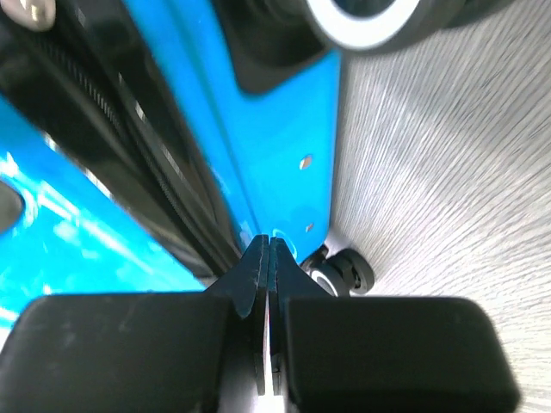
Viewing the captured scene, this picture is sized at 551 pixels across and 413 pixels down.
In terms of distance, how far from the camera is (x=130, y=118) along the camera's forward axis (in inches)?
4.75

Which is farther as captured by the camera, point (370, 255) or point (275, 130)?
point (370, 255)

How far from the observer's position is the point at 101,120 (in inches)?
4.54

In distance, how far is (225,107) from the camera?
0.145 m

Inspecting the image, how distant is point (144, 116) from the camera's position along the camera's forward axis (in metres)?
0.123

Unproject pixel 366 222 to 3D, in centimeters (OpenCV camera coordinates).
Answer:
(7.7, 1.4, 29.1)

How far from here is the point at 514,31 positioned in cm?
10.8

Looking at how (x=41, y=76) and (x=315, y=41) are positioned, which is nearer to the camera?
(x=41, y=76)

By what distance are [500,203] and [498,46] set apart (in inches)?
2.84

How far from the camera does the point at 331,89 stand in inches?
7.40

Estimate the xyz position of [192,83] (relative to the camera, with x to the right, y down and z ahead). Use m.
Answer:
(-0.032, -0.047, 0.128)

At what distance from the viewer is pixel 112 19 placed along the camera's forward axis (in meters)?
0.099

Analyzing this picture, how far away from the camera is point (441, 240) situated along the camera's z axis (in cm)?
21.2

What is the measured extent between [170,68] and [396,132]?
124 millimetres

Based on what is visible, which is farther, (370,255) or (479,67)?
(370,255)

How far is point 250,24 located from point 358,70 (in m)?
0.080

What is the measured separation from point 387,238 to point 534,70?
17.8 cm

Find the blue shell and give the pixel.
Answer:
(284,155)
